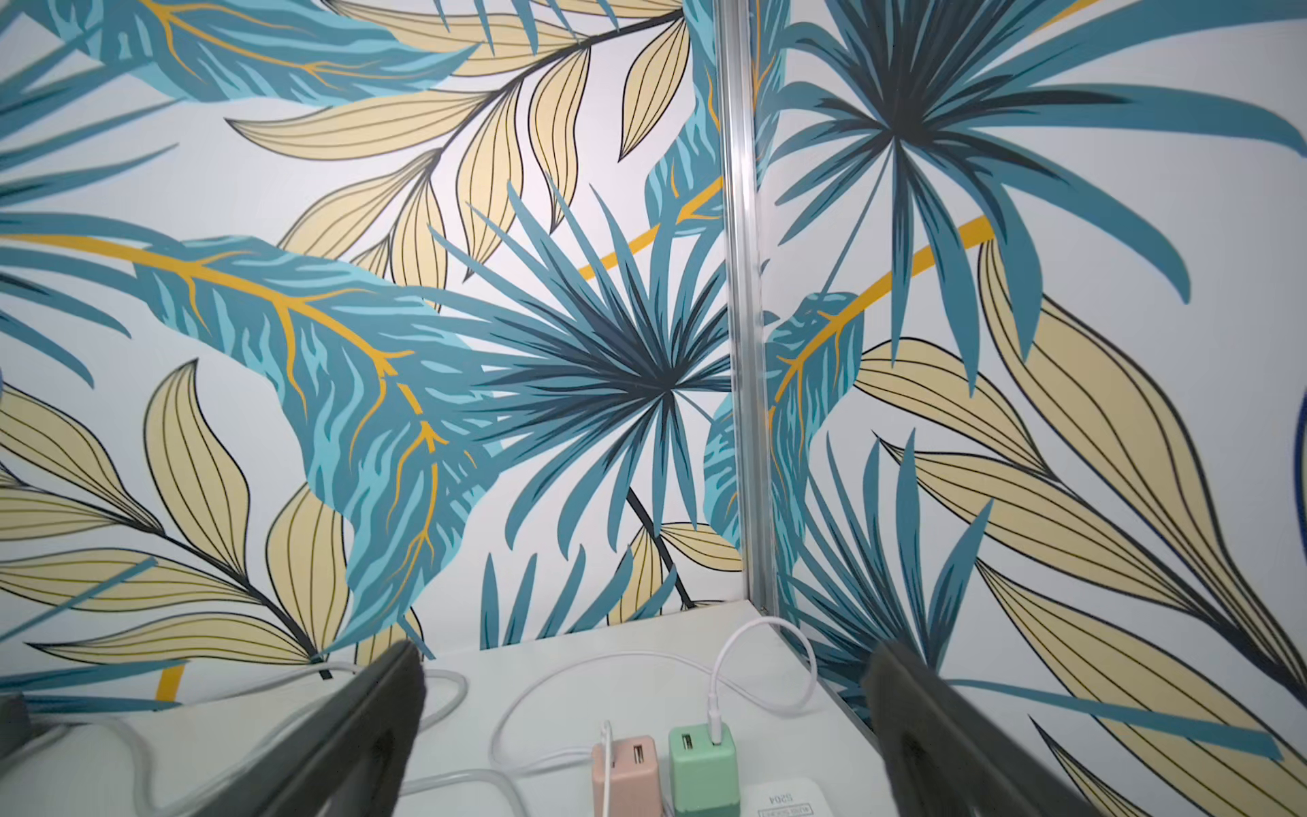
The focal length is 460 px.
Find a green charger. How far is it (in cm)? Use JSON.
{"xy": [703, 766], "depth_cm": 28.1}
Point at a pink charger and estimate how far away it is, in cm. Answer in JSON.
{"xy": [627, 775], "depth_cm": 27.3}
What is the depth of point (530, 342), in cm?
56.4
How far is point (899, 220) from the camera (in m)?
0.355
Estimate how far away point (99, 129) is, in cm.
45.7
